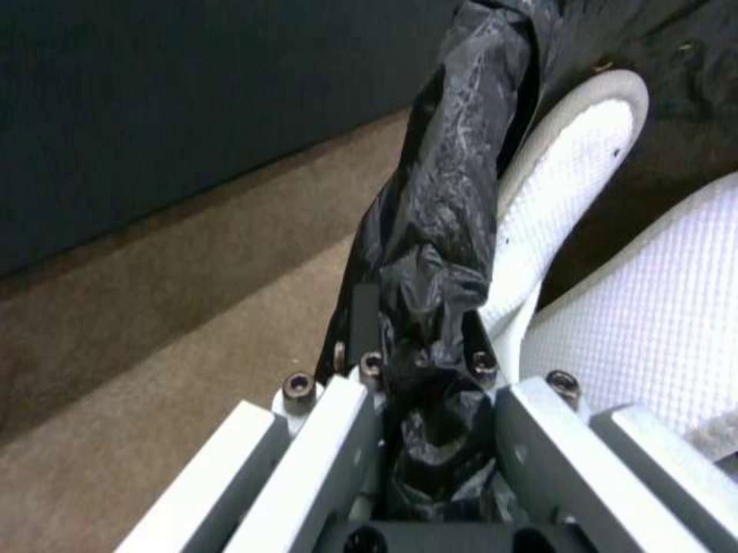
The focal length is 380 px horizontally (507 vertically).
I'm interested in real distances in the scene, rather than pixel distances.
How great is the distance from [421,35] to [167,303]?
364 millimetres

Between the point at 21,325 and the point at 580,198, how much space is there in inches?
20.78

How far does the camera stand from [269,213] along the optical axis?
1.778 ft

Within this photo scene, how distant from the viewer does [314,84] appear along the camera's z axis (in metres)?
0.33

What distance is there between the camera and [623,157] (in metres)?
0.17

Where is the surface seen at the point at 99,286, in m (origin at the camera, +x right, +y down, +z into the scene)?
(-0.316, 0.014, 0.439)

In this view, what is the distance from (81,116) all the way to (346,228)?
14.29 inches

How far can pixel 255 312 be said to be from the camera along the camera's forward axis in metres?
0.47

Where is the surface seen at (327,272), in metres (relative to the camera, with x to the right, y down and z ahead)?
(-0.058, 0.000, 0.527)

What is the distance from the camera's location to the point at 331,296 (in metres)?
0.51

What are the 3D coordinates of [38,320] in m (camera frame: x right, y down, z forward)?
(-0.362, 0.040, 0.409)

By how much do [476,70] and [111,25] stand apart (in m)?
0.21

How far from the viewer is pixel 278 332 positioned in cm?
47.2

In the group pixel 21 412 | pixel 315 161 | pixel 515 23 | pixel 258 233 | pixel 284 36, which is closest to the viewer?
pixel 515 23

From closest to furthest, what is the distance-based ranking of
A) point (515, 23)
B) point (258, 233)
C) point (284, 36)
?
point (515, 23) → point (284, 36) → point (258, 233)

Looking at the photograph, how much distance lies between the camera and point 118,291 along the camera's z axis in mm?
442

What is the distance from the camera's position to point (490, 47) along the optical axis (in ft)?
0.41

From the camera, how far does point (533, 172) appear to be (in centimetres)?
15.5

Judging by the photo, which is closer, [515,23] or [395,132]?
[515,23]

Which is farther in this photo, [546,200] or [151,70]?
[151,70]

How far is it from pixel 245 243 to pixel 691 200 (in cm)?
46.1

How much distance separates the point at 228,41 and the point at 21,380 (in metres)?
0.35
